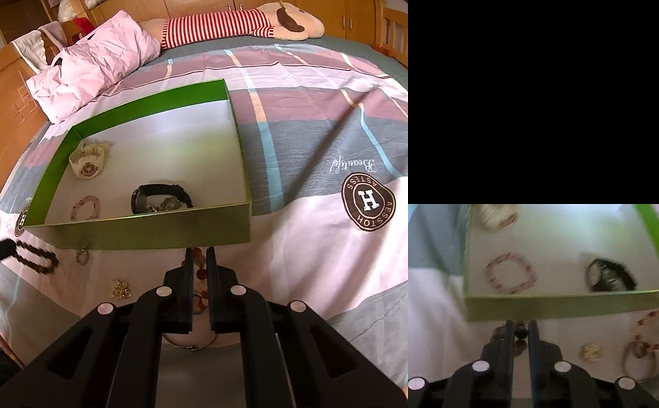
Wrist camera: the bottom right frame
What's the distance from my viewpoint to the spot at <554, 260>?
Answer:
Approximately 10.8 inches
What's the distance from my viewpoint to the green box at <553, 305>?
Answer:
Approximately 7.7 inches
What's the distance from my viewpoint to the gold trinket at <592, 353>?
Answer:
Approximately 9.5 inches
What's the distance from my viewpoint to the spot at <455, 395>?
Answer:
Approximately 2.5 inches
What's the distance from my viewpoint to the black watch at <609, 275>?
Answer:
Approximately 10.1 inches
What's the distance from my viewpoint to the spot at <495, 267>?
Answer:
Approximately 9.8 inches
